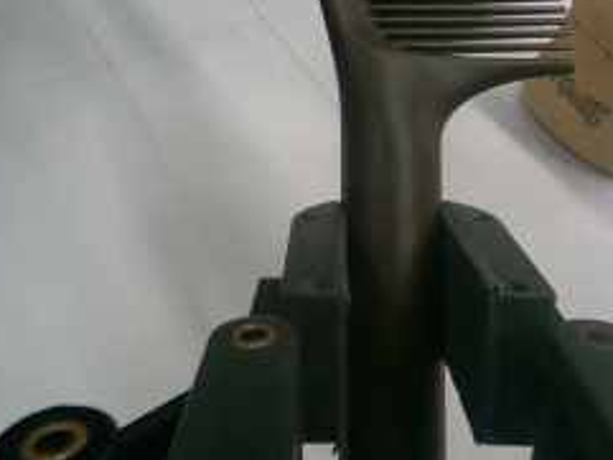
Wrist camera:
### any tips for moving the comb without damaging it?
Keep a steady, moderate grip on the handle and don't let the thin teeth knock into anything.

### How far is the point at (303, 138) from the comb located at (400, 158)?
~19.6 cm.

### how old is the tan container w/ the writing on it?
Can't tell its age from the photo.

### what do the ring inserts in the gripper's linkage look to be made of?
Brass or a similar metal

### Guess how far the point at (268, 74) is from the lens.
~30.1 cm.

